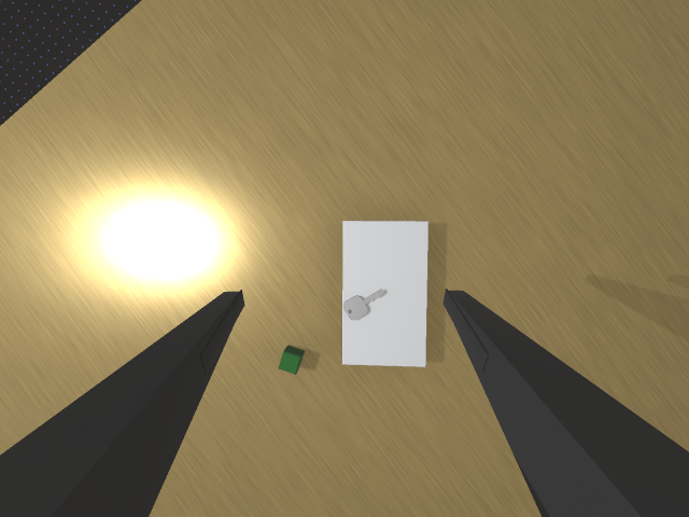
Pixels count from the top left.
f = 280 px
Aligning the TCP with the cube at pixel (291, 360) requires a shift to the left.
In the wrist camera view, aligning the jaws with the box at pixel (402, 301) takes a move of 64mm to the right and 122mm down.
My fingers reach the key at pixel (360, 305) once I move 18mm to the right, 126mm down and 176mm forward.
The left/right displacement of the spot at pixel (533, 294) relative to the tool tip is 221mm to the right.
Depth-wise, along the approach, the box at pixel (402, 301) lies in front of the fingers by 179mm.
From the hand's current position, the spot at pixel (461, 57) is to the right.
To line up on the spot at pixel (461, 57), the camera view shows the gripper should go up.
